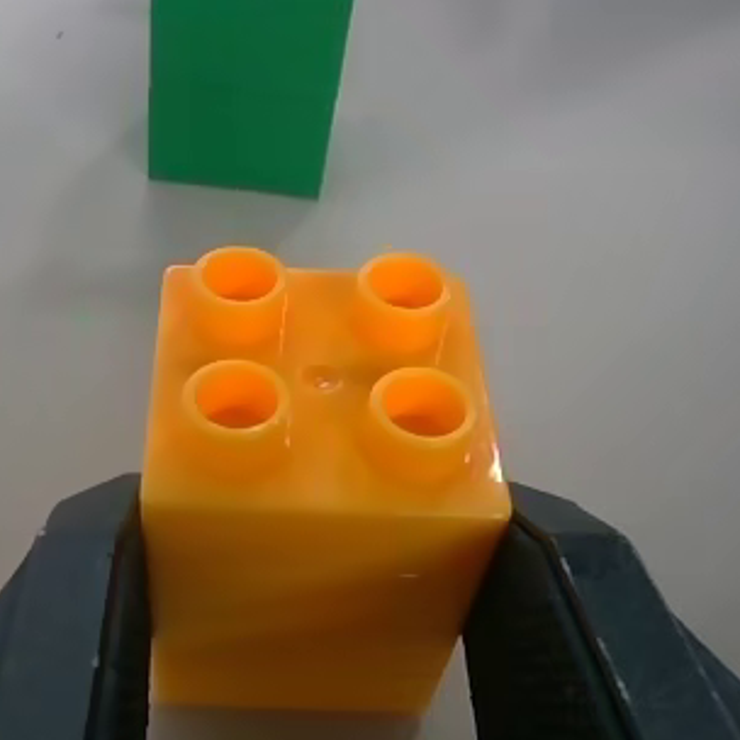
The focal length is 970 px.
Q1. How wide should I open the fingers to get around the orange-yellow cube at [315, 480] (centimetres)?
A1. 3.2 centimetres

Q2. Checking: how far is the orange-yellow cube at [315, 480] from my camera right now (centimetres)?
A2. 8.5 centimetres

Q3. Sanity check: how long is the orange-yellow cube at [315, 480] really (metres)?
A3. 0.046 metres

